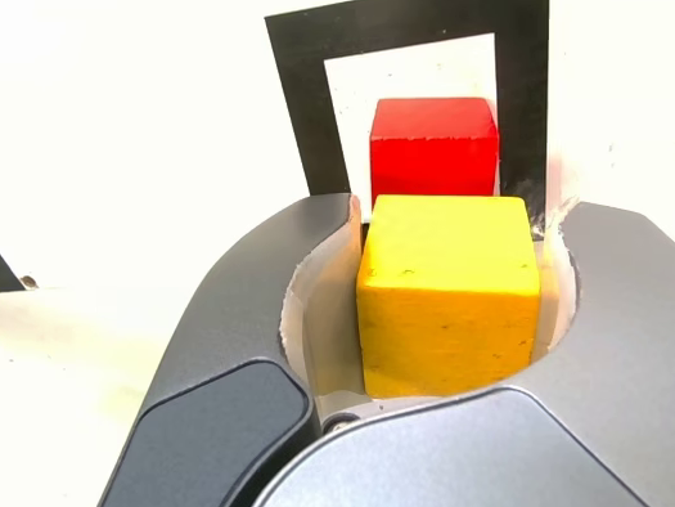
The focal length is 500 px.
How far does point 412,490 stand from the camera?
5.3 centimetres

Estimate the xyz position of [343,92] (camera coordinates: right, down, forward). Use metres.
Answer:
(0.003, -0.061, 0.190)

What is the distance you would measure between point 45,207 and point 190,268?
73 mm

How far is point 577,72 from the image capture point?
0.17 m

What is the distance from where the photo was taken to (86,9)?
0.19m

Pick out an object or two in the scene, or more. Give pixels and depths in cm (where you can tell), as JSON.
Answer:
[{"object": "yellow cube", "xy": [450, 291]}, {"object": "red cube", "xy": [431, 149], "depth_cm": 15.6}]

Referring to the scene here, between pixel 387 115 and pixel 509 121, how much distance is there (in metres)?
0.05

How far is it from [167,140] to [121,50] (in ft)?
0.12

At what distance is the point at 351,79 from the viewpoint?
18.7cm

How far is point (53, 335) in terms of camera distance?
29.5 cm

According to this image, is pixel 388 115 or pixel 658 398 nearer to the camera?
pixel 658 398

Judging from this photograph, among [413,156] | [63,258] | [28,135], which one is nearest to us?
[413,156]

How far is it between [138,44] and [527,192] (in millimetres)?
163

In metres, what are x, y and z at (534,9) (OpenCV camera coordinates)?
(0.066, -0.082, 0.164)

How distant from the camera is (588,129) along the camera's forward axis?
18.3cm

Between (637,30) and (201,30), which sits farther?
(201,30)

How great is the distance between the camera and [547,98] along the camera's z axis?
0.588ft

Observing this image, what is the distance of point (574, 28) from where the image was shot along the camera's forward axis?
16.5cm
